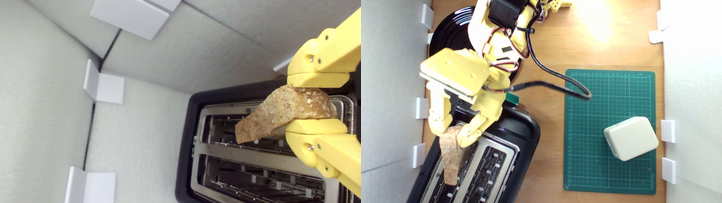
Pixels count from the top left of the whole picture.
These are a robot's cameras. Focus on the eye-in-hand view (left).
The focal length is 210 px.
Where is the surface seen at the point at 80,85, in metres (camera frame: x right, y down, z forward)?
(-0.198, -0.045, 0.442)

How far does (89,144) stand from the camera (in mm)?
422

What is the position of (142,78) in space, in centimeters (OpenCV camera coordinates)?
(-8.1, -7.3, 52.4)

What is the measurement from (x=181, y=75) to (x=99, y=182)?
303 mm

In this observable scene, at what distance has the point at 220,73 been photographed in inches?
20.68

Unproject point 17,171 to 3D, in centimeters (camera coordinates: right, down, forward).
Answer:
(-21.3, 8.7, 28.1)

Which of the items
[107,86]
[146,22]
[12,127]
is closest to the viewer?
[12,127]

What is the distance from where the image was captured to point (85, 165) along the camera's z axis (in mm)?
404

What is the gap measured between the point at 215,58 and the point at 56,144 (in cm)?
36.1

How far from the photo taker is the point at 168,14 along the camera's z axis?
1.207ft

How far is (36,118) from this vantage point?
32.7cm

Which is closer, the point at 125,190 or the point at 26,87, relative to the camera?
the point at 26,87

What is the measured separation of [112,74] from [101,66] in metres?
0.031

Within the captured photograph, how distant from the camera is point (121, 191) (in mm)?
415

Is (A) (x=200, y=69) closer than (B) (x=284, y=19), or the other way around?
(B) (x=284, y=19)

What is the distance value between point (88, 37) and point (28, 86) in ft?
0.474

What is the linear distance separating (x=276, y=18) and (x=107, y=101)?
385 mm

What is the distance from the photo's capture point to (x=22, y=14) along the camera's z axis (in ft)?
1.121

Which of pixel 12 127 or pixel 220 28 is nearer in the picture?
pixel 12 127

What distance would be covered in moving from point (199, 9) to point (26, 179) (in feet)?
1.234

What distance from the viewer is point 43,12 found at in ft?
1.170

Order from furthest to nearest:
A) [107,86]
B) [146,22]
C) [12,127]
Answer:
[107,86] → [146,22] → [12,127]

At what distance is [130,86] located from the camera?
0.526 metres
